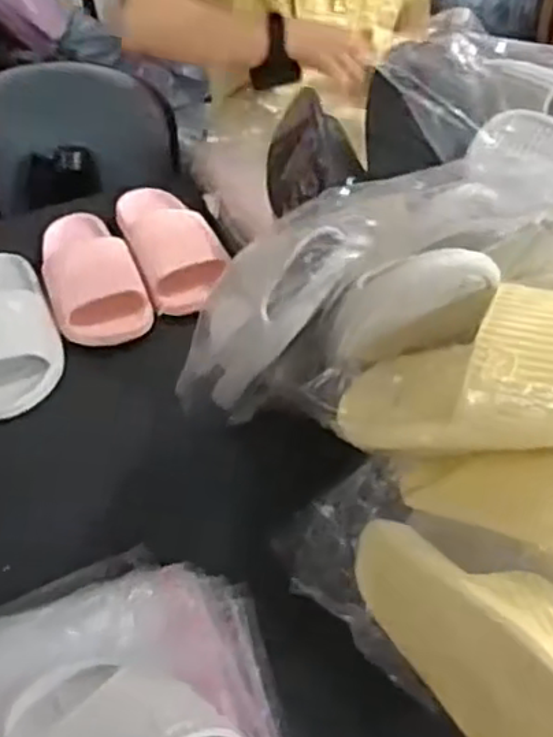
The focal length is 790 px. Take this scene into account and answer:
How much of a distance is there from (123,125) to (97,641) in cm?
110.5

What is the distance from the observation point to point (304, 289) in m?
0.565

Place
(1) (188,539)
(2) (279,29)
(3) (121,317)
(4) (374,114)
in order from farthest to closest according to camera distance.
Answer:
(2) (279,29), (3) (121,317), (4) (374,114), (1) (188,539)

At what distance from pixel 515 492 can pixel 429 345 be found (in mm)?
123

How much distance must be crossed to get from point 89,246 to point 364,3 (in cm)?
63.7

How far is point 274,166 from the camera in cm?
90.4

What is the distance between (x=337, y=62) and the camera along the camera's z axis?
1119 mm

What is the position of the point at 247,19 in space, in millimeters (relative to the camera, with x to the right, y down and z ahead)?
(-40, -495, 1201)

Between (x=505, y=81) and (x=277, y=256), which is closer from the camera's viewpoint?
(x=277, y=256)

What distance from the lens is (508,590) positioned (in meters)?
0.472

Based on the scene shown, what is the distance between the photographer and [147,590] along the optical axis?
58.6 cm

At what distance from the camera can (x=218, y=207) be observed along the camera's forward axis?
104.6 cm

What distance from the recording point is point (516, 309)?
52.4 centimetres

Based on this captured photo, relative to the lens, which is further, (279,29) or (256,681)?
(279,29)

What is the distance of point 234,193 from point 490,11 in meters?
1.520

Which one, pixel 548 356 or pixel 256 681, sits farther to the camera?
pixel 256 681

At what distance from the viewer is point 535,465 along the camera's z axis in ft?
1.660

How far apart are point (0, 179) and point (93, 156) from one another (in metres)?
0.278

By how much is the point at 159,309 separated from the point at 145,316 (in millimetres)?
18

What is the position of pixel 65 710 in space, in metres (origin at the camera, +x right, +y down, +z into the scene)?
(-0.141, 0.229, 0.512)

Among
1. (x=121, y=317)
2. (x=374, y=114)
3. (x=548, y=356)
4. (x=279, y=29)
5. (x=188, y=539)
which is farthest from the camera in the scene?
(x=279, y=29)

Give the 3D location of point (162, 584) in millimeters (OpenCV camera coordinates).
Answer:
(-87, 165, 591)

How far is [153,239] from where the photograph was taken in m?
0.973
